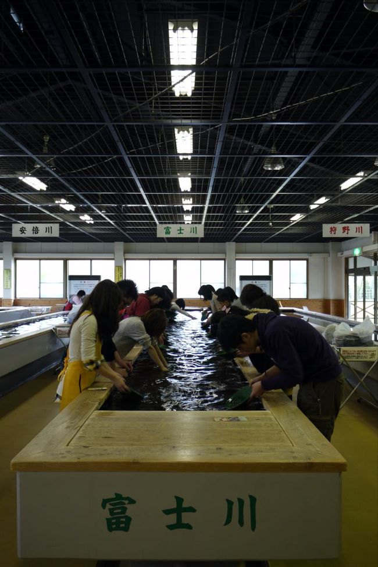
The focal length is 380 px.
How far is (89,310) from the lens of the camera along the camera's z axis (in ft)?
8.20

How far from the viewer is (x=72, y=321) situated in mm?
2533

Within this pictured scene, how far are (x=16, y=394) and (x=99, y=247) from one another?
13238 millimetres

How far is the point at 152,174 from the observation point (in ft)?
26.0

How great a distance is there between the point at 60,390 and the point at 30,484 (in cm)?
125

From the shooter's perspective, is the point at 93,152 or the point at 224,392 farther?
the point at 93,152

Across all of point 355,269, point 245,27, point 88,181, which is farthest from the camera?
point 355,269

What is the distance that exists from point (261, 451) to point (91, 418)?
38.9 inches

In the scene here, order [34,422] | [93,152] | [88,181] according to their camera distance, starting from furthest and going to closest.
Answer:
1. [88,181]
2. [93,152]
3. [34,422]

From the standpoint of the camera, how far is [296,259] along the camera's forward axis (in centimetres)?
1819

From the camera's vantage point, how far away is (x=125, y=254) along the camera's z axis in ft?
59.7

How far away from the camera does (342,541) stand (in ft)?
7.75

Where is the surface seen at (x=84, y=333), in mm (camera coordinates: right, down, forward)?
(-665, 317, 2406)

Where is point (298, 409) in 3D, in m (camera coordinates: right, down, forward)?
(0.67, 0.77, 2.33)

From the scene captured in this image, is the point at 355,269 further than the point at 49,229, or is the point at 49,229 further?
the point at 355,269

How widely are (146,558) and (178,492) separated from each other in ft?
1.10

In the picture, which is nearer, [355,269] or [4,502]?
[4,502]

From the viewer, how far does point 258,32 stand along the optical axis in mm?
3814

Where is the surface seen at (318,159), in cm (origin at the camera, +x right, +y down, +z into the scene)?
(246, -235, 720)

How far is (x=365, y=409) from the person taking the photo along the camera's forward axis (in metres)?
4.98

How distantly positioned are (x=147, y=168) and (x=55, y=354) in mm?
4214

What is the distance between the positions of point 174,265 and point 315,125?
12.9 meters

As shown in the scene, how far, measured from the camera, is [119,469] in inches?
62.2
